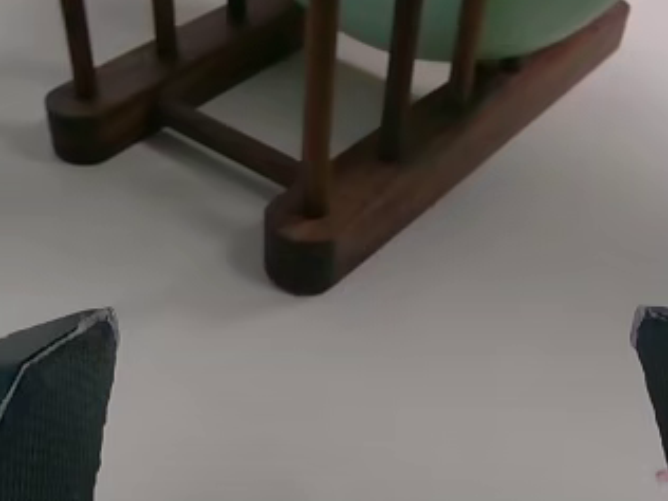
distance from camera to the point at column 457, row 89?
27.0 cm
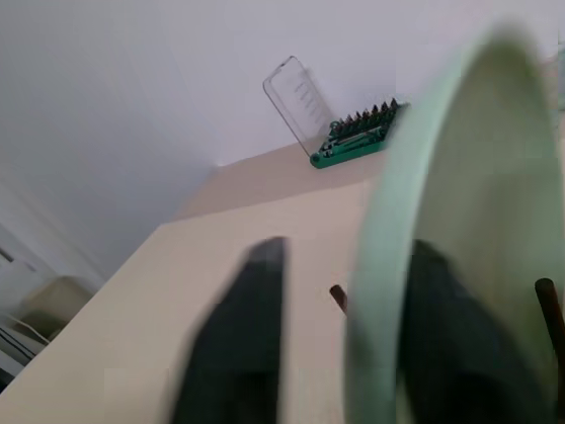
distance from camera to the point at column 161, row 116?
91.6 cm
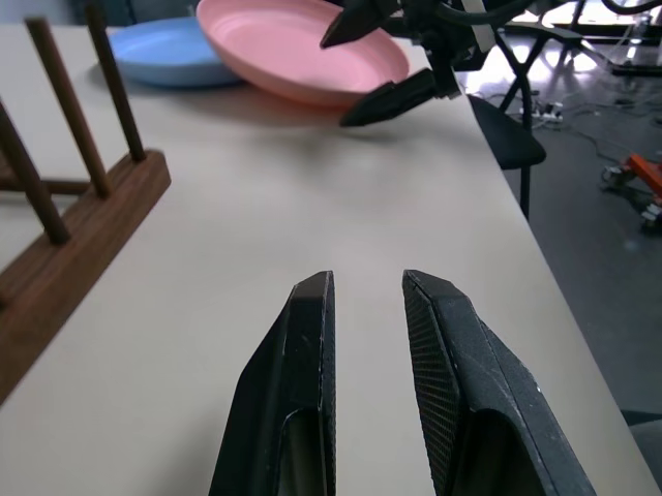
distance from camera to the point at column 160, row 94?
35.5 cm
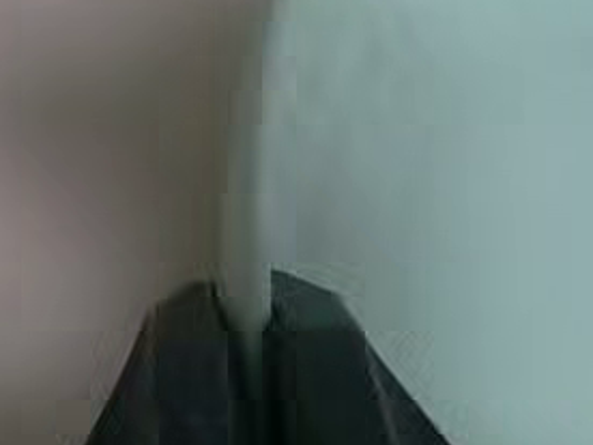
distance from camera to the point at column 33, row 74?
11.4 cm
